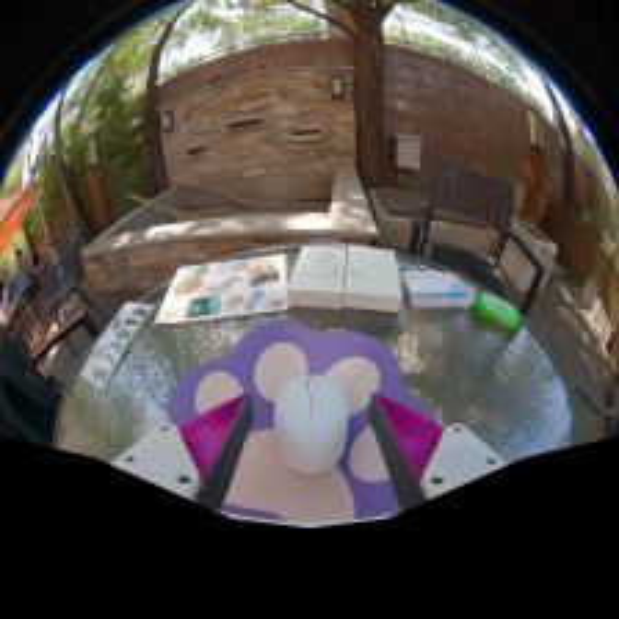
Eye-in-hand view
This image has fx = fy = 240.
Ignore everything else; how wide is the white book at (371, 277) in inches? approximately 3.0 in
